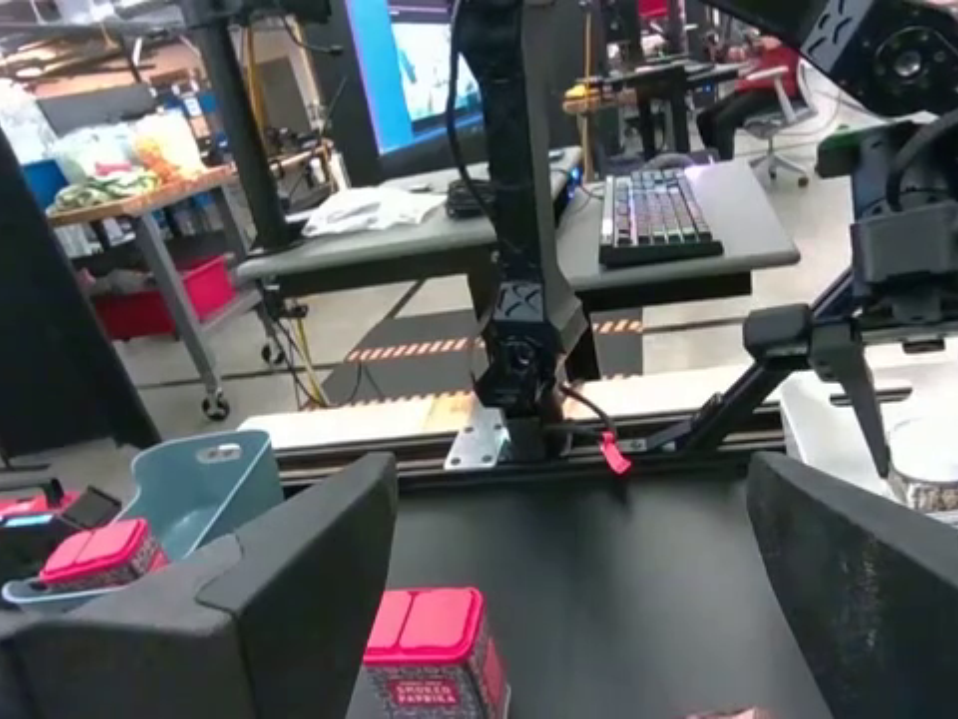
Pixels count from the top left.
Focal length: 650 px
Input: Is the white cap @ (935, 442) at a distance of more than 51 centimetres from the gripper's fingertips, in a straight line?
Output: No.
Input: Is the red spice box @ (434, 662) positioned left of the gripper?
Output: Yes.
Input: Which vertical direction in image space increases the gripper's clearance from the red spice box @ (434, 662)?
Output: Up.
